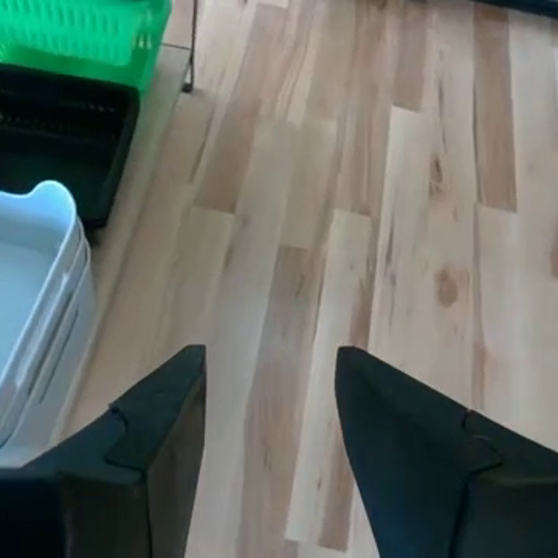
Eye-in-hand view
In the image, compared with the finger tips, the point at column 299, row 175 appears higher.
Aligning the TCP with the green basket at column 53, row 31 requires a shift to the left.
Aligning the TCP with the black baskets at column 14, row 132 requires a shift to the left.
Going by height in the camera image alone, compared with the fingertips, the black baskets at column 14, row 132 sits higher.
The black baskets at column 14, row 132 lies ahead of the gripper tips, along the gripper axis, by 36.3 cm.
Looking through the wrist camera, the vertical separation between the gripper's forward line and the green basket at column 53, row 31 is 10.9 cm up.
